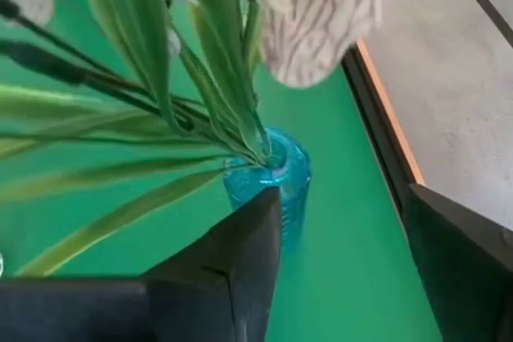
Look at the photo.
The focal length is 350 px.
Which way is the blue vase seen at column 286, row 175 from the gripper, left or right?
Left.

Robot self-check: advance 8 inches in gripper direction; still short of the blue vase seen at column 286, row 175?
No.

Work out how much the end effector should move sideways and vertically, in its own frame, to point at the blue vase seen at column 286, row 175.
Left 0.8 inches, down 1.1 inches.

